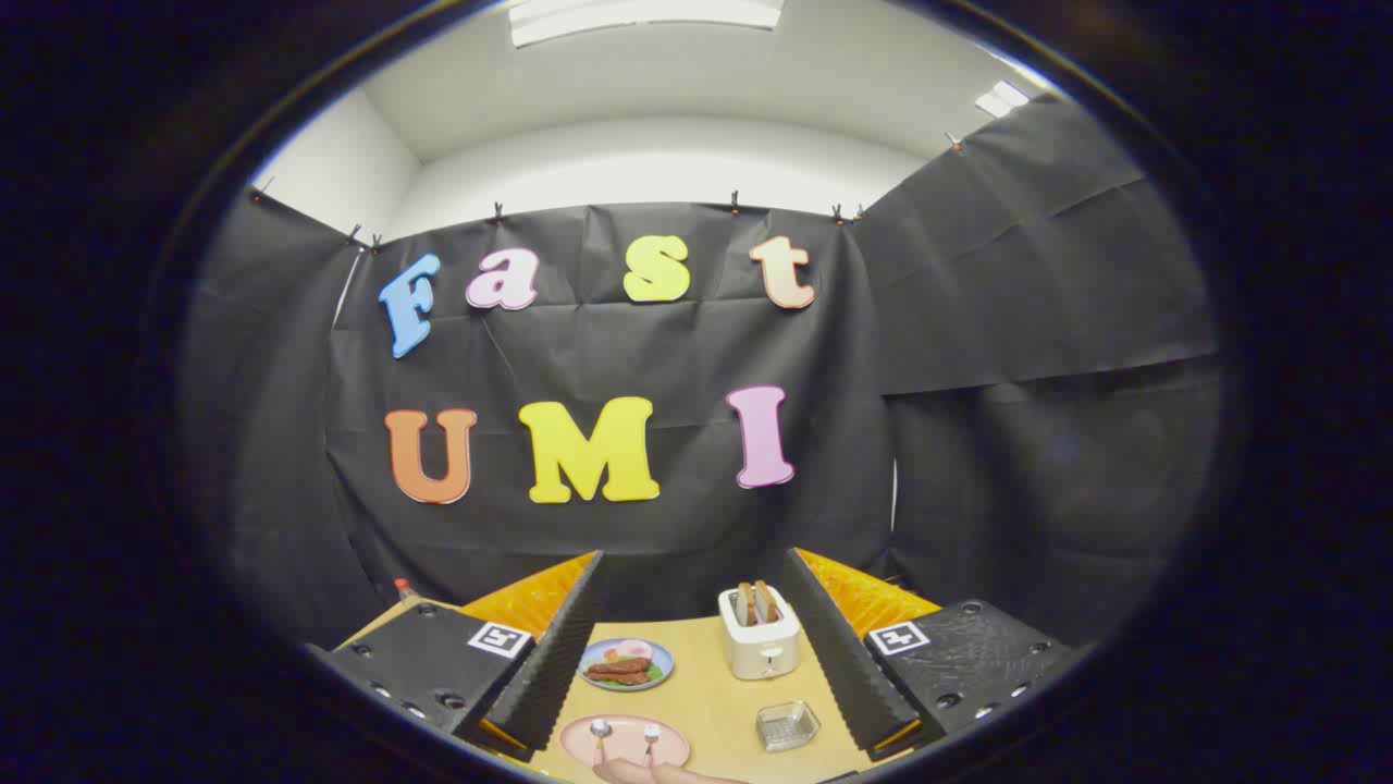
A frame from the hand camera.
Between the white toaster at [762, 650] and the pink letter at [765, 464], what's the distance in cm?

Around 56.7 centimetres.

